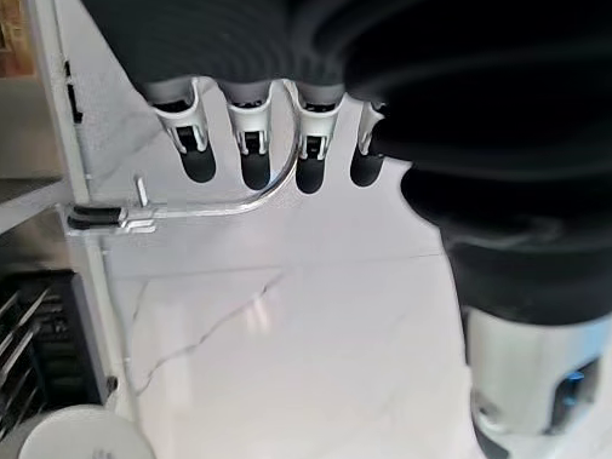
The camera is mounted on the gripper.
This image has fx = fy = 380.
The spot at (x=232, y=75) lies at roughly 8.4 cm from the camera.
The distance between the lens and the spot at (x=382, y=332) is 81.0 cm.
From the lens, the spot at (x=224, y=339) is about 71.5 cm away.
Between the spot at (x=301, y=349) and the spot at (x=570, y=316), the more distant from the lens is the spot at (x=301, y=349).
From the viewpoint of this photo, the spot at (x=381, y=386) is 85.2 cm away.
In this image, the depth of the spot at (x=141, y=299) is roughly 65.5 cm.
